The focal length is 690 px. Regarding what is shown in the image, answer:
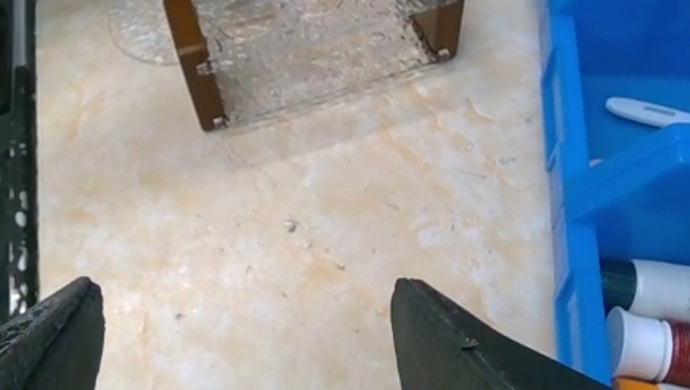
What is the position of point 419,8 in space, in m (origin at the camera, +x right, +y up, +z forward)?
(0.046, 0.119, 0.443)

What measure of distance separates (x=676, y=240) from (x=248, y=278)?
0.23 meters

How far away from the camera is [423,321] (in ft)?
0.41

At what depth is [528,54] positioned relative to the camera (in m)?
0.50

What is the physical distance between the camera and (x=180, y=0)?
43.5cm

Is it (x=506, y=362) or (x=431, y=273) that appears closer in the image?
(x=506, y=362)

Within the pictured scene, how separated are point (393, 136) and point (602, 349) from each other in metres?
0.20

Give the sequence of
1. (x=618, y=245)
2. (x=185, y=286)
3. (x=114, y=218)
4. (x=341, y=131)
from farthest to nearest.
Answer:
(x=341, y=131), (x=114, y=218), (x=185, y=286), (x=618, y=245)

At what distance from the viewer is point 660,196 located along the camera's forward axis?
0.34m

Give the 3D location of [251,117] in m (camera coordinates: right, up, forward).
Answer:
(-0.066, 0.054, 0.475)

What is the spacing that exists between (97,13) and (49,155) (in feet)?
0.48

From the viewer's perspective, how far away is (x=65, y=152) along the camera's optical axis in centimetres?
47.1

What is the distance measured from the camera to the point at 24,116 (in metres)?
0.49

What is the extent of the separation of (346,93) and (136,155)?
0.15m

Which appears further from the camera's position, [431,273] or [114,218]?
[114,218]

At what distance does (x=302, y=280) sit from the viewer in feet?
1.35

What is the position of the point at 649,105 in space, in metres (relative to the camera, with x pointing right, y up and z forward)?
(0.193, 0.057, 0.459)

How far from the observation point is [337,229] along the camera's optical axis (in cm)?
43.1

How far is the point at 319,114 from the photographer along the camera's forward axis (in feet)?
1.58

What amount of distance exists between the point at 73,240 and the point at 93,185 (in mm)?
44

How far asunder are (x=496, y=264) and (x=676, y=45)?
0.19 meters

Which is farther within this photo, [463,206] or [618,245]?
[463,206]

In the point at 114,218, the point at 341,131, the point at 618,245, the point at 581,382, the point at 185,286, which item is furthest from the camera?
the point at 341,131
